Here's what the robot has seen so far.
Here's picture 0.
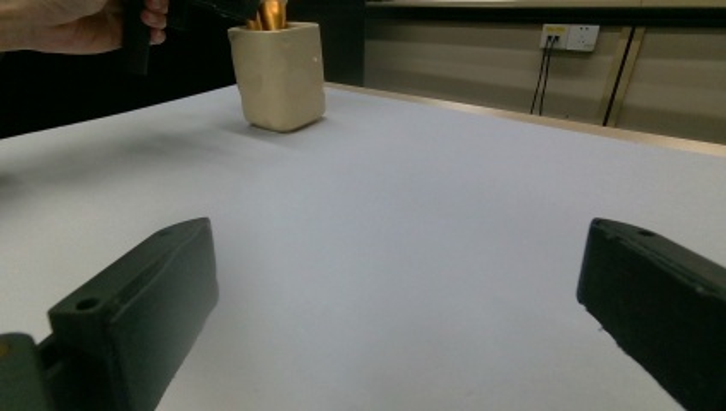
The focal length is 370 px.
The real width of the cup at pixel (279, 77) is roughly 0.099 m.
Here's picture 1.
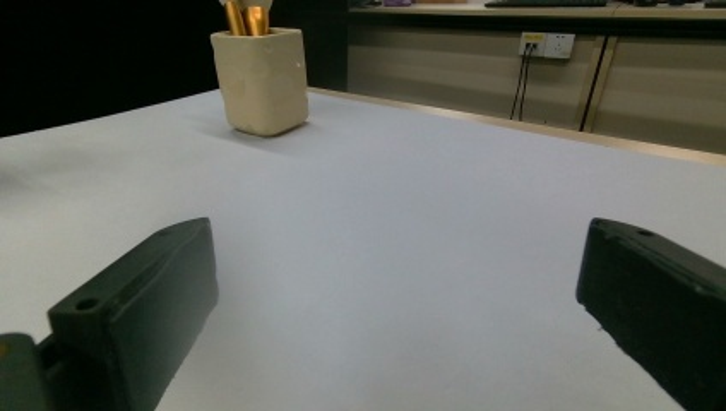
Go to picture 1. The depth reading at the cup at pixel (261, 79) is 0.394 m.
